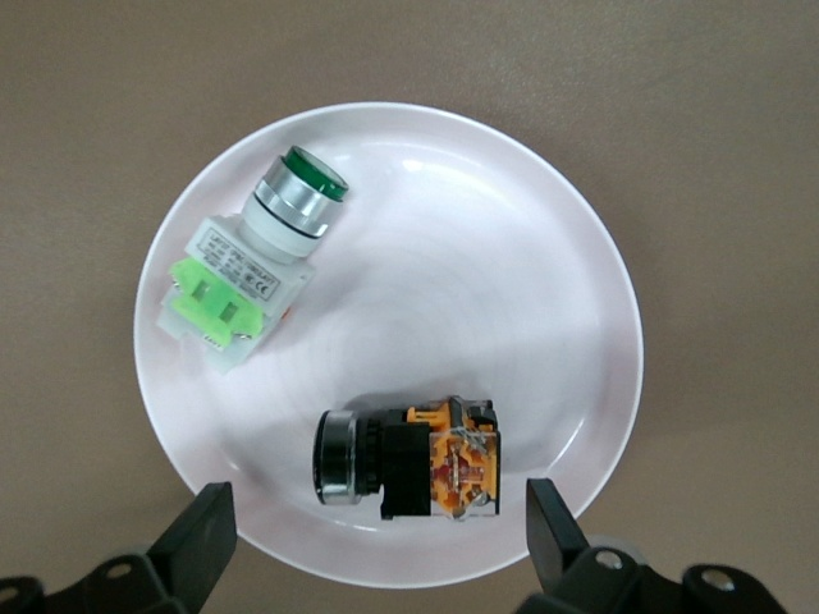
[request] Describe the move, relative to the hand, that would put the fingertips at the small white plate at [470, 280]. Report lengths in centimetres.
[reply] right 3.3, up 6.7, forward 2.8
